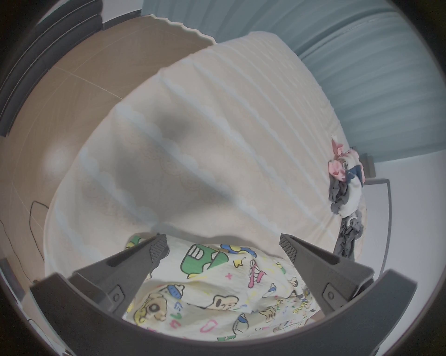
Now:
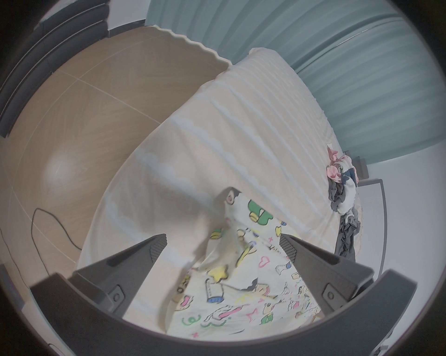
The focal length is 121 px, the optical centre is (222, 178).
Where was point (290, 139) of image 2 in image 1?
[277, 124]
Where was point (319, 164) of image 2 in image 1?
[319, 158]
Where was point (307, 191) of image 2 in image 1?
[298, 191]
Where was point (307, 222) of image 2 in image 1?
[294, 230]
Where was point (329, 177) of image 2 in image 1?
[331, 174]
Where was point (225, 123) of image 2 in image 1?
[174, 104]
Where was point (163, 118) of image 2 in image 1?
hidden
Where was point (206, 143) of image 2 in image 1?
[142, 131]
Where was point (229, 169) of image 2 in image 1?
[169, 161]
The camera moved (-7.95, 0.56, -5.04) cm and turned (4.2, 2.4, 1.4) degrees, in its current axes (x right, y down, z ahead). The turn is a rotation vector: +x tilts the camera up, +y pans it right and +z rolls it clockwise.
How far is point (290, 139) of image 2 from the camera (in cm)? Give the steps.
Same point in image 1: (277, 124)
Lens distortion: too large to triangulate
Depth ≈ 29.8 cm
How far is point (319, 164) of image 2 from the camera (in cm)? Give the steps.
Same point in image 1: (319, 158)
Lens distortion: too large to triangulate
Depth ≈ 38.7 cm
